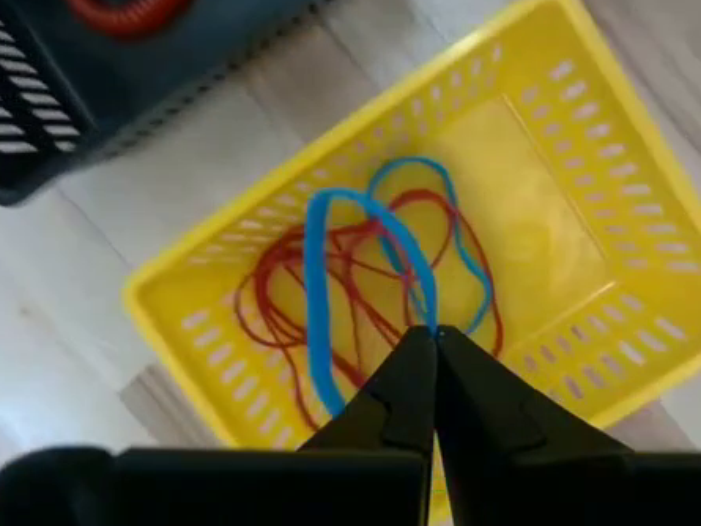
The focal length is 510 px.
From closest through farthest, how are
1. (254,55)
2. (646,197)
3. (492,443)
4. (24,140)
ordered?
1. (492,443)
2. (646,197)
3. (24,140)
4. (254,55)

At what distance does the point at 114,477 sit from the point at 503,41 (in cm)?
14.3

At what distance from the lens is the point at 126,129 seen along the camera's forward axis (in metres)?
0.16

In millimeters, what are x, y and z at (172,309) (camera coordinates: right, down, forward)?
(-56, 15, 164)

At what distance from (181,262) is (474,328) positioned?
0.360 ft

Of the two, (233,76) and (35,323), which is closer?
(233,76)

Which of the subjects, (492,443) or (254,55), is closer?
(492,443)

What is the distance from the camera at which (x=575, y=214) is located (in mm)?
188

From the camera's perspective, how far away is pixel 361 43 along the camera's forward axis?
0.631 ft

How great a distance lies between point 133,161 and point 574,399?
18.6 cm

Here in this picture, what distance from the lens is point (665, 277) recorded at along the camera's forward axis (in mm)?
160

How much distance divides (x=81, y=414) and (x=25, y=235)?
0.261 feet

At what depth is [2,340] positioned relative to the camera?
8.93 inches

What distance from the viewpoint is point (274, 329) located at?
0.663ft

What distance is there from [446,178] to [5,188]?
5.63 inches

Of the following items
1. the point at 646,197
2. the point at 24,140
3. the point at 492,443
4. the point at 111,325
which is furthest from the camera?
the point at 111,325

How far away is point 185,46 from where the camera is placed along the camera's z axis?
7.82 inches

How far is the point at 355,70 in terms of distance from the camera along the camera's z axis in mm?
194

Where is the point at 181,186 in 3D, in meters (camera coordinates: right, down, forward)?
(-0.067, -0.031, 0.208)

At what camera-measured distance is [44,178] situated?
156 mm

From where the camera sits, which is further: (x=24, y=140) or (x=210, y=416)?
(x=24, y=140)

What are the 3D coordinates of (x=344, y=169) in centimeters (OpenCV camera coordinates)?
(-0.2, -3.1, 16.8)

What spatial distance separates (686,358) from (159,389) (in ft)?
0.64
